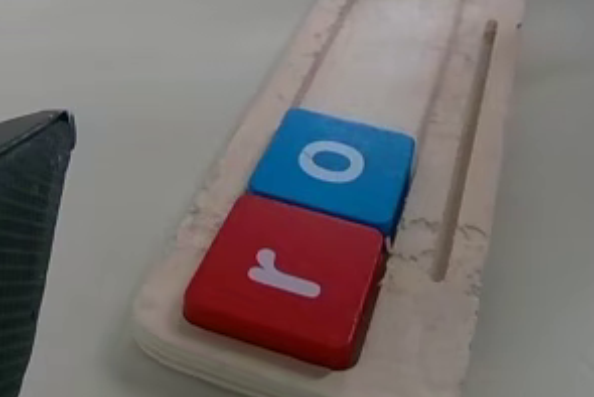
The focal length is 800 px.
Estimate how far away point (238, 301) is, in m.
0.132
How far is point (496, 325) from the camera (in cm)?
14.5
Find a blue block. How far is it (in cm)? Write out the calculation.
Location: (349, 170)
Opposite edges: (269, 145), (406, 187)
Size in the image = √((406 - 269)² + (187 - 145)²) = 143 px
True size ≈ 2.9 cm
Distance from the camera = focal length × true size / size in the image = 800 × 2.9 / 143 = 16.2 cm
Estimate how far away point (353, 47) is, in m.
0.213
